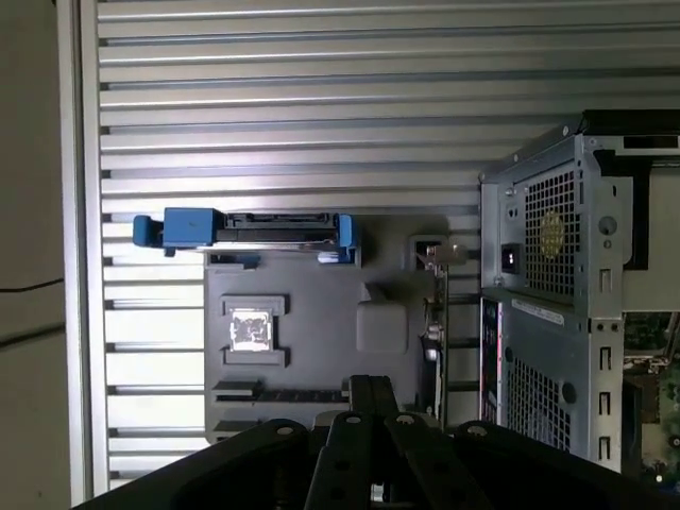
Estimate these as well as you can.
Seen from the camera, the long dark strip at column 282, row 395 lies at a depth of 14 in.
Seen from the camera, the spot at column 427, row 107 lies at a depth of 15 in.
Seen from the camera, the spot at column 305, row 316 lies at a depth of 15 in.
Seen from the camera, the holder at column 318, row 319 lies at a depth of 15 in.
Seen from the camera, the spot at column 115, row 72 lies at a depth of 15 in.
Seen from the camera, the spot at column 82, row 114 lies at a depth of 15 in.
